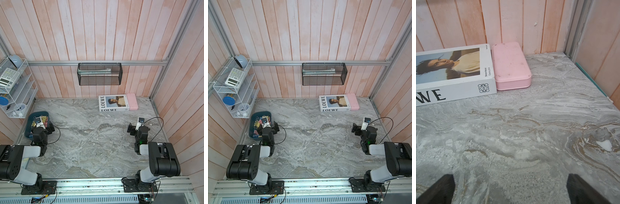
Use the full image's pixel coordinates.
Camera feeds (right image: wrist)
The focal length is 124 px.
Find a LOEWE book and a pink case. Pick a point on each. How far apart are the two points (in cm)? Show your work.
LOEWE book: at (427, 77), depth: about 27.6 cm
Pink case: at (510, 65), depth: about 30.8 cm
Offset in the image plane: about 18.6 cm
Depth offset = 30.8 - 27.6 = 3.2 cm
Distance = sqrt(offset in the image plane^2 + depth offset^2) = sqrt(18.6^2 + 3.2^2) = 18.9 cm
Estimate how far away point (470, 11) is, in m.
0.344
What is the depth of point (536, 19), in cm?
37.2
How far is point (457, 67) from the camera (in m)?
0.296
